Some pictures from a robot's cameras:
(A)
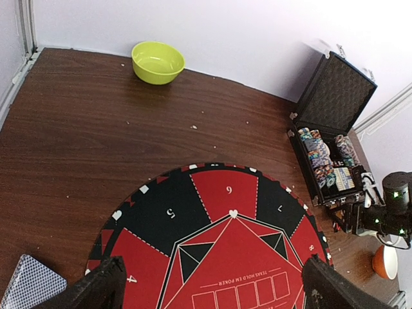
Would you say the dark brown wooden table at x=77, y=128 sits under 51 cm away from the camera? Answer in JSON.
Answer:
{"estimate": true}
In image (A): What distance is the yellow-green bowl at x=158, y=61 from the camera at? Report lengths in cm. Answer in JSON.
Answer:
{"estimate_cm": 43.3}
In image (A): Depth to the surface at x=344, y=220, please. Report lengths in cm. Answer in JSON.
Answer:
{"estimate_cm": 41.3}
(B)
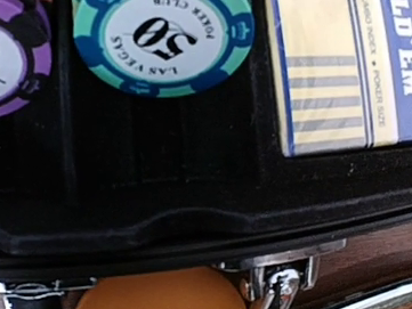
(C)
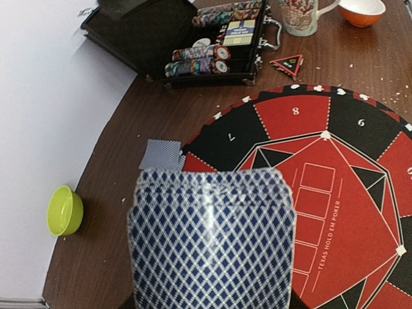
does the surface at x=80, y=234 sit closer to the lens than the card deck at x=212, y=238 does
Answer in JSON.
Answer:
{"estimate": false}
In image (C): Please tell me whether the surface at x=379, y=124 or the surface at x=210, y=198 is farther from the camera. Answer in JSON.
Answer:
{"estimate": "surface at x=379, y=124"}
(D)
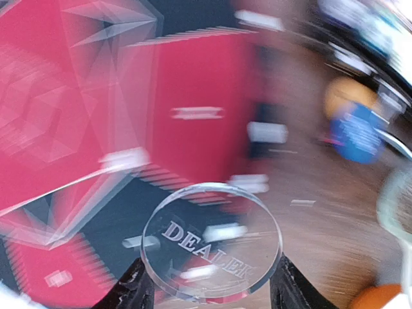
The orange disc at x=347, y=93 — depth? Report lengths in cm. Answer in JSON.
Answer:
{"estimate_cm": 15.2}
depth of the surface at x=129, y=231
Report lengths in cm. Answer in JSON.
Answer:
{"estimate_cm": 16.1}
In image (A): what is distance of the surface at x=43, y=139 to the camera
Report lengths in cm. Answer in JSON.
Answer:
{"estimate_cm": 27.3}
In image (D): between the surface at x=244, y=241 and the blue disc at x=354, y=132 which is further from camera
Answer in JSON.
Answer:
{"estimate": "blue disc at x=354, y=132"}
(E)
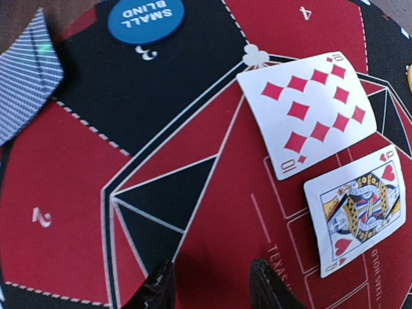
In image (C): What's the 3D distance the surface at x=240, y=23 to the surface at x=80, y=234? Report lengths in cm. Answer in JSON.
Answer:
{"estimate_cm": 60.0}
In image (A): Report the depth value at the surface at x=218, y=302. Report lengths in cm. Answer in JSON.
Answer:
{"estimate_cm": 27.8}
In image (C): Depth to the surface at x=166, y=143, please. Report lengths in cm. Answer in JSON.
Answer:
{"estimate_cm": 38.6}
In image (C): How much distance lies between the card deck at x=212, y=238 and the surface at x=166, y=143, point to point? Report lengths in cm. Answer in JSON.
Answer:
{"estimate_cm": 34.1}
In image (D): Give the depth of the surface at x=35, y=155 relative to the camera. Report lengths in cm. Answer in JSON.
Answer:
{"estimate_cm": 14.8}
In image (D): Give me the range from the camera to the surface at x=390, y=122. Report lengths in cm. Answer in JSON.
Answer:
{"estimate_cm": 17.0}
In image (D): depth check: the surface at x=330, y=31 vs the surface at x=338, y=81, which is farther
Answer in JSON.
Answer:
{"estimate": "surface at x=338, y=81"}
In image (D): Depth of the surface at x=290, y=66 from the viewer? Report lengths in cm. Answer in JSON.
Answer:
{"estimate_cm": 15.8}
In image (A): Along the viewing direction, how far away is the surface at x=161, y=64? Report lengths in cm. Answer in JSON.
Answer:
{"estimate_cm": 43.6}
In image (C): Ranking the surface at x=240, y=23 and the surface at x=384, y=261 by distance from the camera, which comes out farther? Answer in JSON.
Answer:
{"estimate": "surface at x=240, y=23"}
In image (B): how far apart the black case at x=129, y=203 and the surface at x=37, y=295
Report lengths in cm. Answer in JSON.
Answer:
{"estimate_cm": 2.7}
